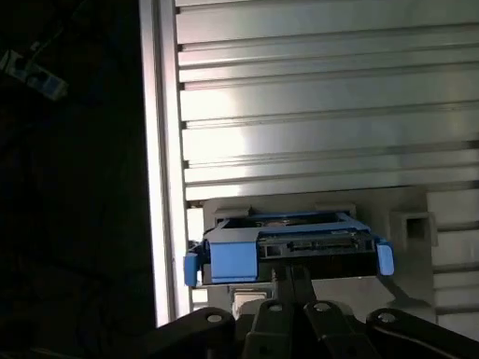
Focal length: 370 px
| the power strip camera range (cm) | 121.8 |
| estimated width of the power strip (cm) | 7.8 |
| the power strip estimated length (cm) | 25.3 |
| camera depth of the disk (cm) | 21.2 |
